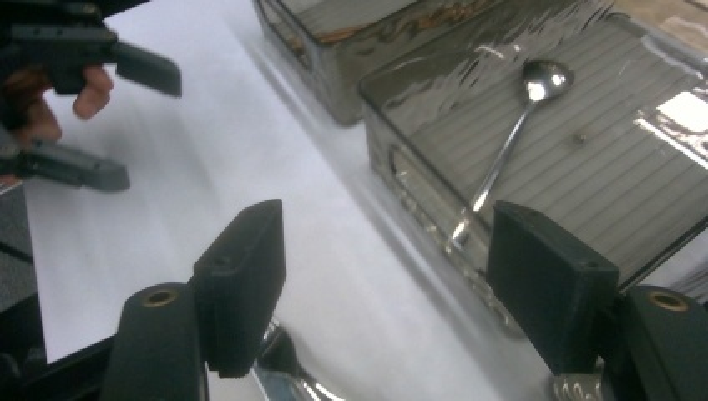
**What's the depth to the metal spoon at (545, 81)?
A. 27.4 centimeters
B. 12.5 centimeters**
A. 27.4 centimeters

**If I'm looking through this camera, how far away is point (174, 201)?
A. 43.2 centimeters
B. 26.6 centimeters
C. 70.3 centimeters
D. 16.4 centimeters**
B. 26.6 centimeters

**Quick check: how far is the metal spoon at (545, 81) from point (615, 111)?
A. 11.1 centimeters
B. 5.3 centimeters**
B. 5.3 centimeters

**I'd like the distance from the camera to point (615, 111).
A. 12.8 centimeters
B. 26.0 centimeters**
B. 26.0 centimeters

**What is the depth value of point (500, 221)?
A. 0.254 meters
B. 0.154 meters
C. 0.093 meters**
C. 0.093 meters

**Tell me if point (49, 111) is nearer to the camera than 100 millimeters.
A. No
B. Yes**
A. No

